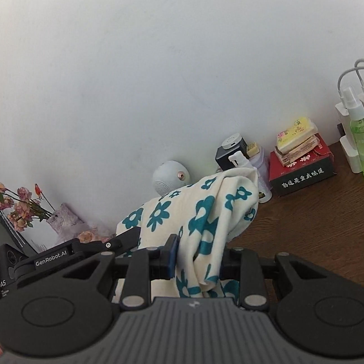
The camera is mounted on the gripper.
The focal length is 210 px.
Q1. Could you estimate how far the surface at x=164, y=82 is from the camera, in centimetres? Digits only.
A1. 38.8

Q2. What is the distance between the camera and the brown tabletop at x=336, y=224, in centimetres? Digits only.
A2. 19.3

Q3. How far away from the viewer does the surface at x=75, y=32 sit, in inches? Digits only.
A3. 14.6

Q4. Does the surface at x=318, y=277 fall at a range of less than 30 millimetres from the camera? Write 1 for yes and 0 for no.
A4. 0

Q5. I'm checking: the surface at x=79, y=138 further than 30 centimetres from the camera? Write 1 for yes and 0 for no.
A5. 1

